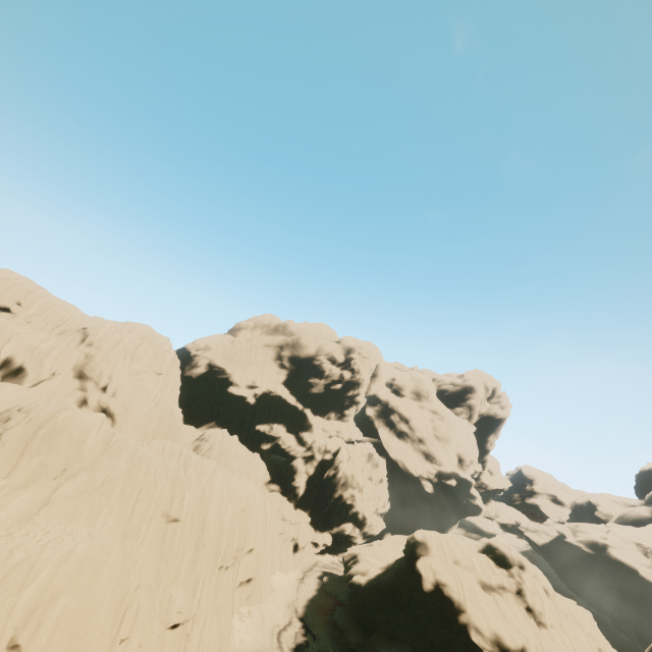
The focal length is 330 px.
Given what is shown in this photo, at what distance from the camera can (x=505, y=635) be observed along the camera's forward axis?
25438mm

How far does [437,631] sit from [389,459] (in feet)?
134

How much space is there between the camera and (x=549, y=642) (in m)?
27.0

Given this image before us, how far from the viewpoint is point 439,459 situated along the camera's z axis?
69812mm

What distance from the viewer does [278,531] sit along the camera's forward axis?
143ft

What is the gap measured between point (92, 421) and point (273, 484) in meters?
33.8

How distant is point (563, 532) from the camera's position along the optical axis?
56812 mm

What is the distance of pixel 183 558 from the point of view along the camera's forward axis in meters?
24.3

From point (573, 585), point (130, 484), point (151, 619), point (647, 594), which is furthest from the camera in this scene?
point (573, 585)

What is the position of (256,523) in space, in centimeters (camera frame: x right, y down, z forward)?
(-752, 2124, 3512)

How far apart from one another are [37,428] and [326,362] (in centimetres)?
4968

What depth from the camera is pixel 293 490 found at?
51.5m

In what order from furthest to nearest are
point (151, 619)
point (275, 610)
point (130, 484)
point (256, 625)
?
point (275, 610) > point (256, 625) > point (130, 484) > point (151, 619)

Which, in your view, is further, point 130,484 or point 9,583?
point 130,484

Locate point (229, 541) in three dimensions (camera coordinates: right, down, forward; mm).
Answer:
(-9496, 21253, 32156)

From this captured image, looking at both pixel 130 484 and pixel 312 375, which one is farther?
pixel 312 375

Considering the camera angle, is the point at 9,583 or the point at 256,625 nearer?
the point at 9,583

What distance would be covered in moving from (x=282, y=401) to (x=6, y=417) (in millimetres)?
42976

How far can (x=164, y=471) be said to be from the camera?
27.8 meters

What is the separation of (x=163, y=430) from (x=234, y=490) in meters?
10.9

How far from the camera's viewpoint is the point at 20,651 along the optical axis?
35.0ft

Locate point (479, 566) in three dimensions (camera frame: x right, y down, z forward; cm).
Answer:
(1432, 2251, 3045)

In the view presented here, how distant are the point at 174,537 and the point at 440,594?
2276 centimetres
